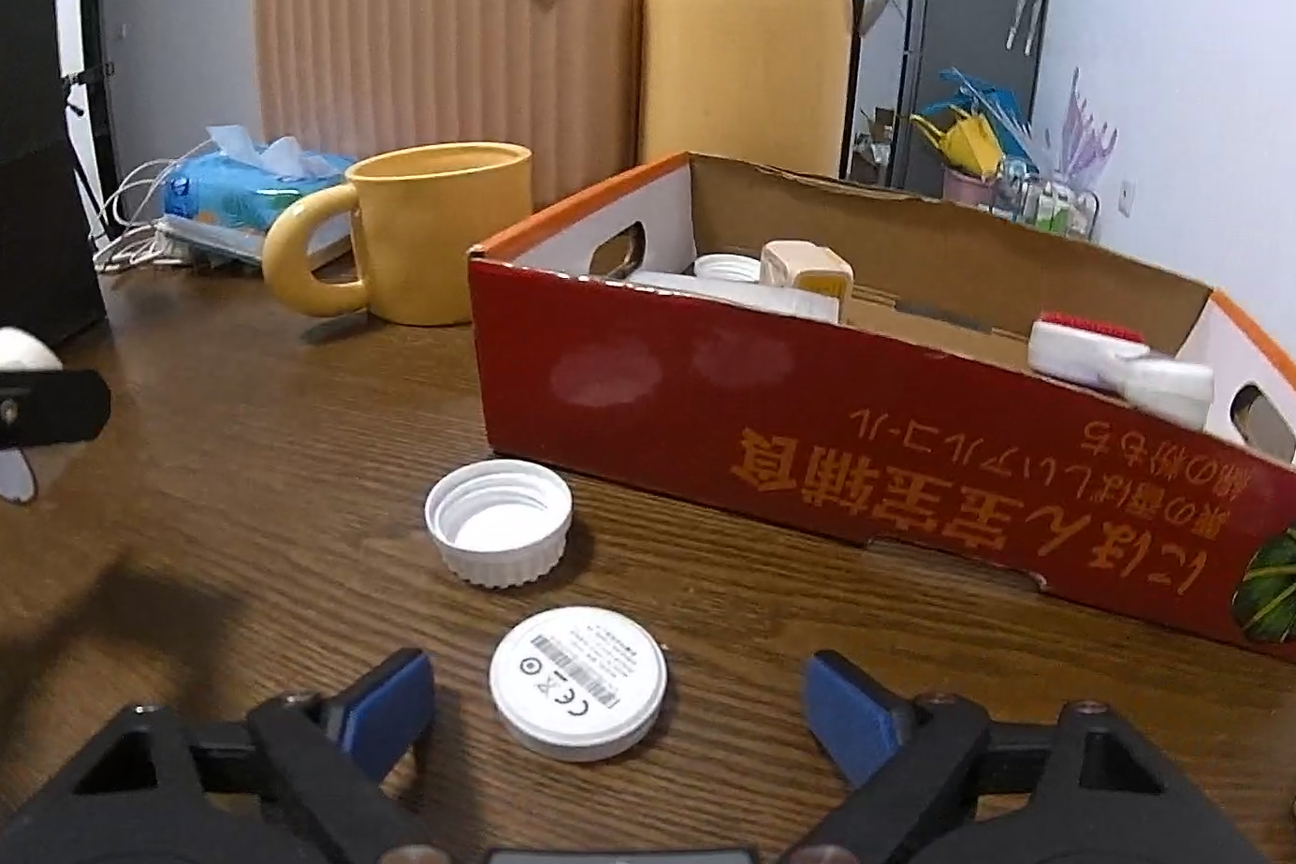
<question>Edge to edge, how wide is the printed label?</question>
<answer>1.2 inches</answer>
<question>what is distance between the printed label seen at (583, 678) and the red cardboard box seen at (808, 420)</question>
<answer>3.5 inches</answer>
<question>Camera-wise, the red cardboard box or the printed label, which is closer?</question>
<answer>The printed label</answer>
